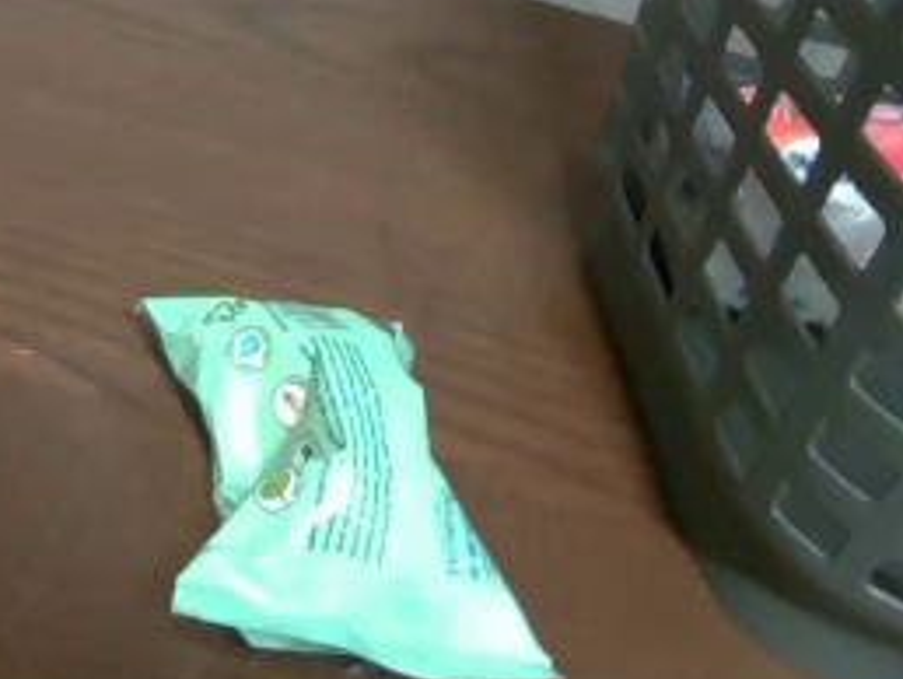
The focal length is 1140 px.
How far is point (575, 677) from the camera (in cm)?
27.8
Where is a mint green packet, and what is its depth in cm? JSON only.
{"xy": [341, 565], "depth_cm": 24.0}
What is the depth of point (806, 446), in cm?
25.9
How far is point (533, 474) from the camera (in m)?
0.33
